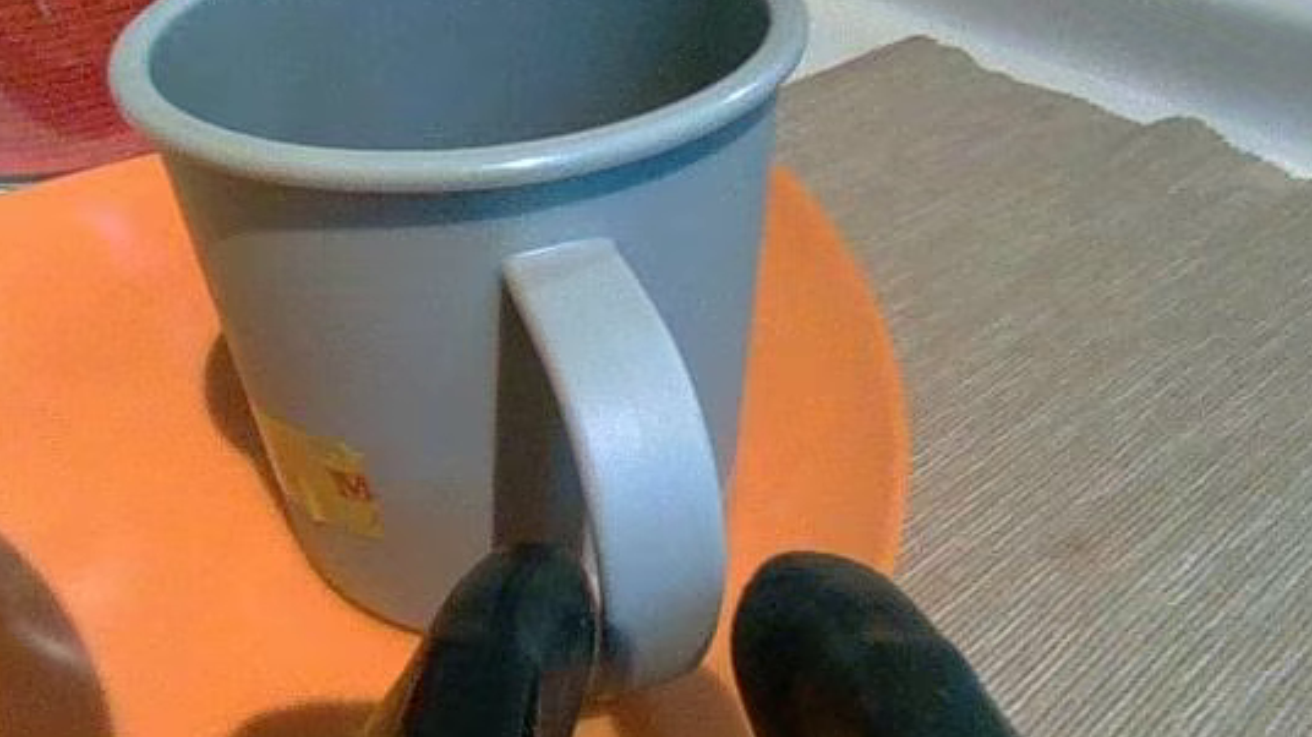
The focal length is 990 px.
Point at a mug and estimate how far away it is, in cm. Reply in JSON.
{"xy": [571, 96], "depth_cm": 15.6}
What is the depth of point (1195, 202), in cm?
24.8
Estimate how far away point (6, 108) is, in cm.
26.2
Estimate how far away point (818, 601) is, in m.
0.09
